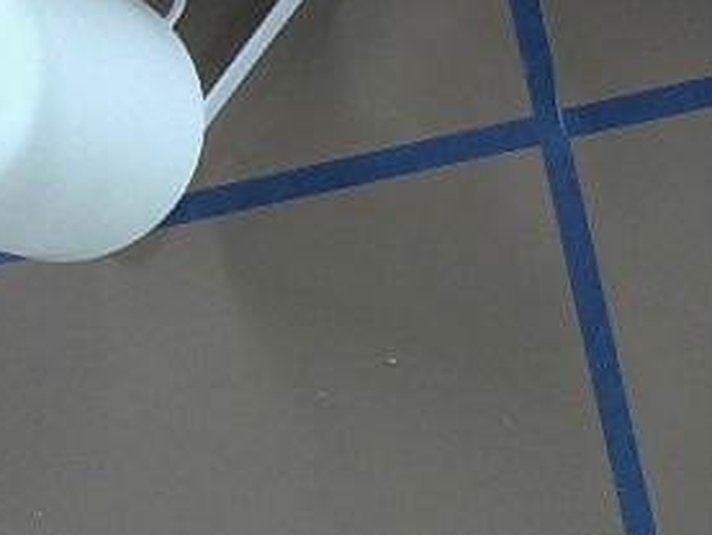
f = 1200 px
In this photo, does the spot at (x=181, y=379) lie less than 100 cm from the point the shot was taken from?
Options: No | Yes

Yes

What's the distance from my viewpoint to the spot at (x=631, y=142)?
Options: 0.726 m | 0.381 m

0.381 m

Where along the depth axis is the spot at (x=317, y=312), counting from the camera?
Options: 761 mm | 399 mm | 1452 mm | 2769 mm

399 mm

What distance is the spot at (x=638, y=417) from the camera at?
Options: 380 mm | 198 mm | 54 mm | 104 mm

380 mm

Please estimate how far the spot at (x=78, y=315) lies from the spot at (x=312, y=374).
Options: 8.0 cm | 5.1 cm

8.0 cm

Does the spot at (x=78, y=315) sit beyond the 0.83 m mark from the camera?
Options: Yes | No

No

